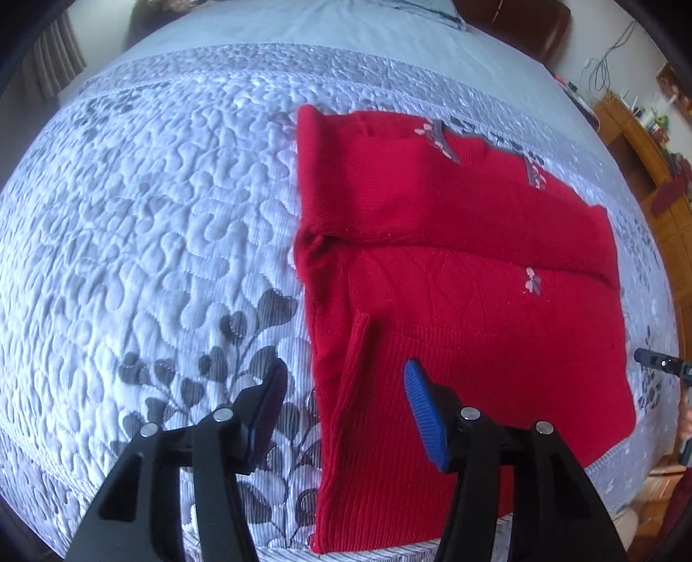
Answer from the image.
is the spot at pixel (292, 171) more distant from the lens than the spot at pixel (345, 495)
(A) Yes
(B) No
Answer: A
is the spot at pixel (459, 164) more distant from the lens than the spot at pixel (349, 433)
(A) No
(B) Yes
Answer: B
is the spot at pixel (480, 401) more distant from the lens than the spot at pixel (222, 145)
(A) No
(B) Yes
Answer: A
